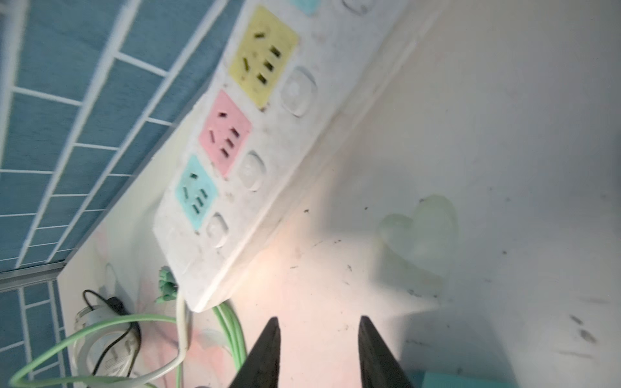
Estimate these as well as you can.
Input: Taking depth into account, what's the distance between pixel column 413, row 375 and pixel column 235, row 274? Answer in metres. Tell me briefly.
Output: Around 0.109 m, point to point.
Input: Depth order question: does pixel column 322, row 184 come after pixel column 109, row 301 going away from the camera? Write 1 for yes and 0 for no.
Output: 0
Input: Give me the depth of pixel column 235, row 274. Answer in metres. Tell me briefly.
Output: Maybe 0.139 m.
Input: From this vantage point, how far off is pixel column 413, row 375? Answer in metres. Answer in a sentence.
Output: It's 0.105 m away.
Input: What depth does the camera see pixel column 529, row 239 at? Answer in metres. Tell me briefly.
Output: 0.082 m or so.
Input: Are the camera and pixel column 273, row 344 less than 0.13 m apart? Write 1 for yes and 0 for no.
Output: 1
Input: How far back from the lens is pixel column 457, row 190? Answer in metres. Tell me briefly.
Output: 0.094 m, roughly.
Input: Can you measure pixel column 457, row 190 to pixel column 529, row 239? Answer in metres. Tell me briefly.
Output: Roughly 0.029 m.
